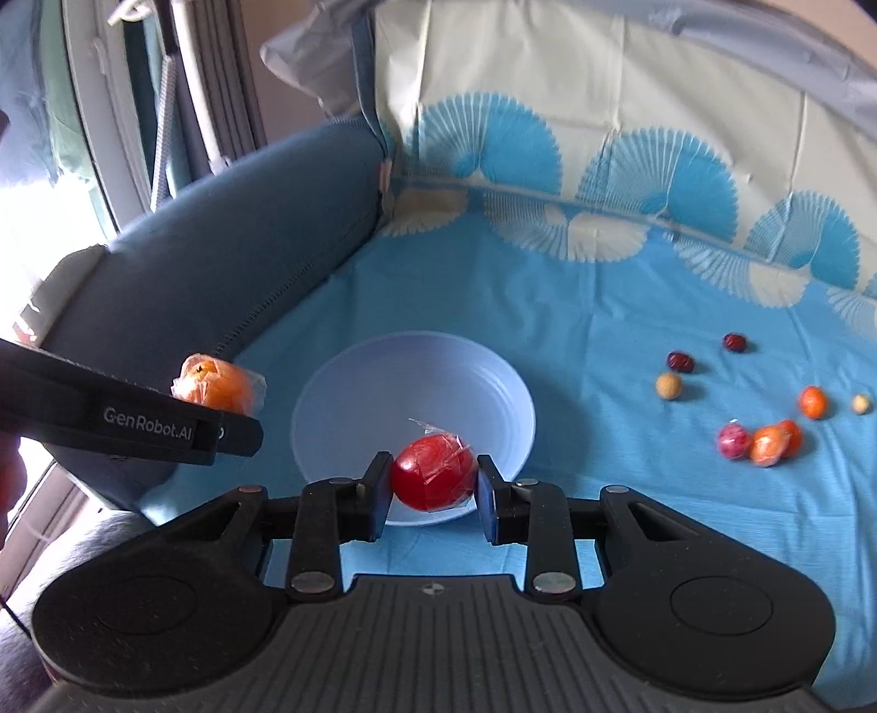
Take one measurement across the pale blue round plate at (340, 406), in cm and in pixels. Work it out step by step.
Actual size ~ 19.8 cm
Edges: (295, 407), (532, 405)
Apparent size = sqrt((532 - 295)**2 + (407 - 405)**2) = 237 px
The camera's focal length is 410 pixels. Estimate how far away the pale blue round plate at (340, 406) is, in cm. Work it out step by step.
Distance = focal length * actual size / apparent size = 410 * 19.8 / 237 = 34.3 cm
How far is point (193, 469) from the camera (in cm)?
29.3
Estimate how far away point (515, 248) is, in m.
0.555
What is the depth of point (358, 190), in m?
0.575
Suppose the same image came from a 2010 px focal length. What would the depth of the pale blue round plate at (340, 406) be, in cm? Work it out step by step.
Distance = focal length * actual size / apparent size = 2010 * 19.8 / 237 = 167.9 cm
